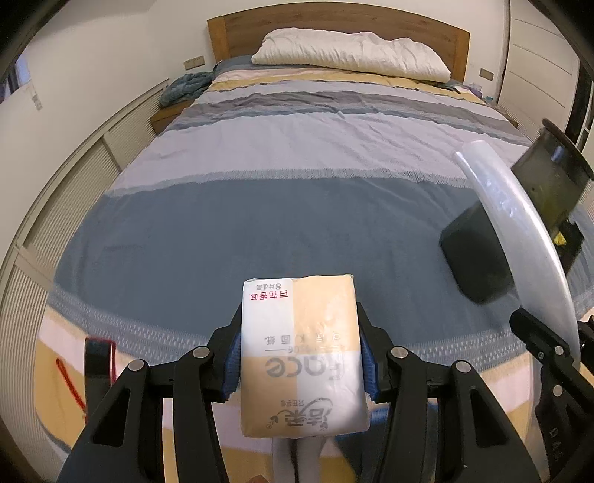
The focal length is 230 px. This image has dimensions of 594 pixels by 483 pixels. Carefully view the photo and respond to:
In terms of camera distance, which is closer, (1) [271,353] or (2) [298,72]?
(1) [271,353]

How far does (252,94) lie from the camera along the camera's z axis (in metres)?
0.73

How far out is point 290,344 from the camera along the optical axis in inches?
3.02

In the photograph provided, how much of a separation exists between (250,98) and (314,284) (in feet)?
2.86

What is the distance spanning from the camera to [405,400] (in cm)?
5.1

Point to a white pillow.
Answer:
[353, 51]

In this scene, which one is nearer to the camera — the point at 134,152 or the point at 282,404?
the point at 282,404

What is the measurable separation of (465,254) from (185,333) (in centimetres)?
36.1

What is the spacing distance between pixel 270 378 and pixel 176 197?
407 mm

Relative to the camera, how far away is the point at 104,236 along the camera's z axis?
1.135 feet

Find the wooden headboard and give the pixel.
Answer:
(334, 22)

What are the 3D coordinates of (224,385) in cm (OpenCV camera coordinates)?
(-2.4, 4.5, 6.5)

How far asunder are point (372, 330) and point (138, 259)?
0.36 meters

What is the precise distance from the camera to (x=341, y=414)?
6.8cm

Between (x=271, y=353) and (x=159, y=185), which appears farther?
(x=159, y=185)

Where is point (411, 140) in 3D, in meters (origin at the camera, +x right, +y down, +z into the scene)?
(0.275, -0.265, 0.450)

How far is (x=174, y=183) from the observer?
413mm

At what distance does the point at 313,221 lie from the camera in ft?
1.06

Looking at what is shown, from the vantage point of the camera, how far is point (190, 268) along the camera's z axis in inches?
11.47

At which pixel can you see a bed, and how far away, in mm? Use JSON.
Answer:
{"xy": [281, 222], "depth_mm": 325}
